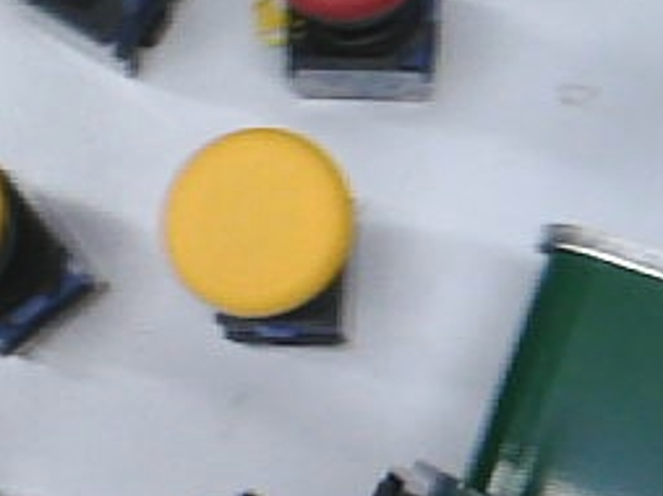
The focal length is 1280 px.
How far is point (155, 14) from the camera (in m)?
0.323
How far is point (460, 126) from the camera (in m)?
0.332
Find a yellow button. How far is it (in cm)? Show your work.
Position in the image: (257, 207)
Endpoints: (168, 253), (347, 193)
Span in pixels = √((347 - 168)² + (253 - 193)²) = 189 px
Actual span ≈ 3.7 cm
Depth = focal length · actual span / span in pixels = 1280 · 3.7 / 189 = 25.1 cm
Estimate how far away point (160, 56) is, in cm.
33.5
